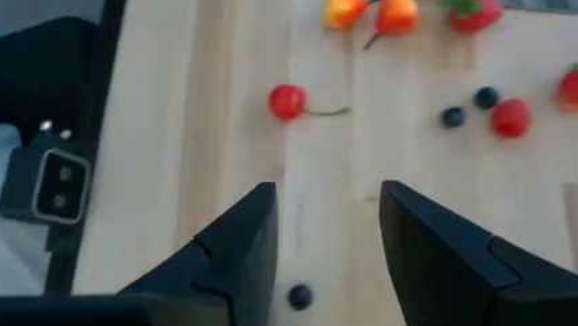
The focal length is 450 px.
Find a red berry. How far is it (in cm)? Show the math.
Position in the image: (510, 113)
Opposite edges: (510, 99), (510, 137)
Size in the image = 137 - 99 = 38 px
Actual size ≈ 2.4 cm
Distance = focal length × actual size / size in the image = 450 × 2.4 / 38 = 28.4 cm
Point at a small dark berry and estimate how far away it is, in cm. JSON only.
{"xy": [486, 98], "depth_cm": 29.3}
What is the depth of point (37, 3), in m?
1.445
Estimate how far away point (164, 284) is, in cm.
6.1
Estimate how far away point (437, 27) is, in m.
0.323
